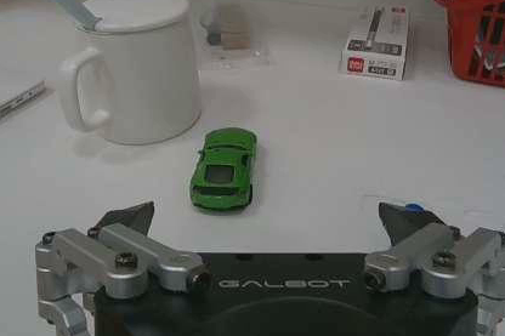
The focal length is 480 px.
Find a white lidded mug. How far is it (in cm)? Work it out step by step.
Location: (135, 67)
Edges: (61, 68), (196, 57)
Apparent span = √((196 - 61)² + (68 - 57)²) = 135 px
Real span ≈ 10.0 cm
Distance = focal length × real span / apparent span = 480 × 10.0 / 135 = 35.6 cm
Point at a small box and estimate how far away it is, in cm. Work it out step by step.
Location: (376, 40)
Edges: (348, 37), (407, 45)
Apparent span = √((407 - 348)² + (45 - 37)²) = 60 px
Real span ≈ 5.7 cm
Distance = focal length × real span / apparent span = 480 × 5.7 / 60 = 45.6 cm
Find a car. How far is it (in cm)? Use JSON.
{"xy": [226, 166], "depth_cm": 30.0}
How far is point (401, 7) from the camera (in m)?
0.548
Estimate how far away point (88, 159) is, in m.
0.347
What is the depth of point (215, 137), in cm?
32.7
